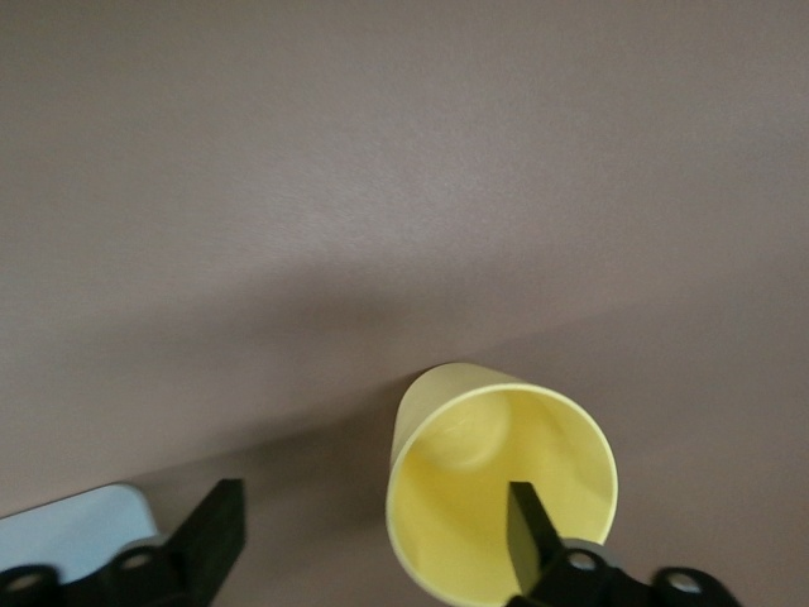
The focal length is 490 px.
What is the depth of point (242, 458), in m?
0.239
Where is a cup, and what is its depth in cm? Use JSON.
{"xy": [478, 429], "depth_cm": 24.1}
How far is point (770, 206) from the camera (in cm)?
25.0
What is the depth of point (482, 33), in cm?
22.5
